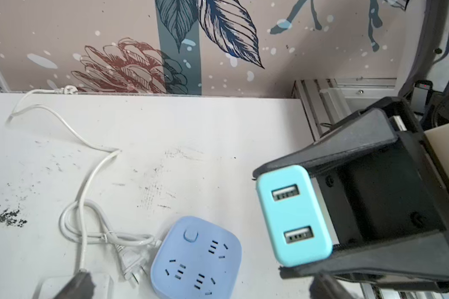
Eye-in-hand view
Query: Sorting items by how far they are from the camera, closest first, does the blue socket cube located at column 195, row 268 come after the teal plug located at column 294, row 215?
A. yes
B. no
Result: A. yes
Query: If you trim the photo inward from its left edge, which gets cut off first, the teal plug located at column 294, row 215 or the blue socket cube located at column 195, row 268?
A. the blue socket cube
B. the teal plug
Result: A. the blue socket cube
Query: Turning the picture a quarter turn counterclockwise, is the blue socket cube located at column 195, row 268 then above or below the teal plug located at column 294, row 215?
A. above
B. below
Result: B. below
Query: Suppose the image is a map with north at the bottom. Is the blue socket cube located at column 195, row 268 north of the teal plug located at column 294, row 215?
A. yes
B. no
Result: A. yes
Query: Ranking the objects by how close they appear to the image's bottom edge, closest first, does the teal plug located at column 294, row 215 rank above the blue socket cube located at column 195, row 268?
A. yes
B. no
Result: B. no
